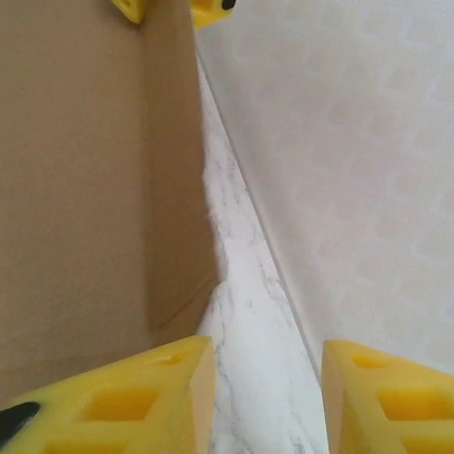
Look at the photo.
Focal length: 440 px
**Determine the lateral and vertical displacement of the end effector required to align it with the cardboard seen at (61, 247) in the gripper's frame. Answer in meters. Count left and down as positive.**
0.105, 0.047

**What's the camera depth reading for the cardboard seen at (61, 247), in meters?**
0.220

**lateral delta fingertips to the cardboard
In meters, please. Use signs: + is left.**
0.105

